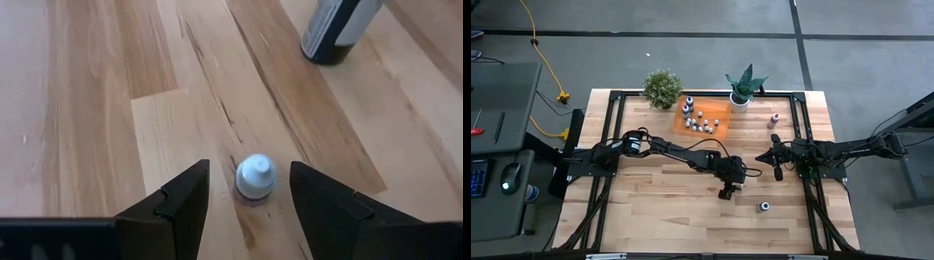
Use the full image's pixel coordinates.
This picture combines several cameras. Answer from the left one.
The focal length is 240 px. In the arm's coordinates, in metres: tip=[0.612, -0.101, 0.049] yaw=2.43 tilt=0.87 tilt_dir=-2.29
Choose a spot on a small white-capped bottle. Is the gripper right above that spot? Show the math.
Small white-capped bottle: at (255, 177)
Spot straight below the gripper: (254, 172)
Gap right in the picture ≈ -0.002 m
Gap up in the picture ≈ -0.010 m
Picture right, in the arm's axes = (cos(yaw), sin(yaw)) = (cos(2.43), sin(2.43)) = (-0.757, 0.653)
Picture up, in the arm's axes = (-sin(yaw), cos(yaw)) = (-0.653, -0.757)
Move = gap right * picture right + gap up * picture up = -0.002 * (-0.757, 0.653) + (-0.010) * (-0.653, -0.757) = (0.008, 0.006) m
Target = tip + move = (0.612, -0.101) + (0.008, 0.006) = (0.620, -0.095) m
Distance to move = sqrt(0.008^2 + 0.006^2) = 0.010 m
Lined up (within 0.02 m)? 0.010 < 0.02, so yes
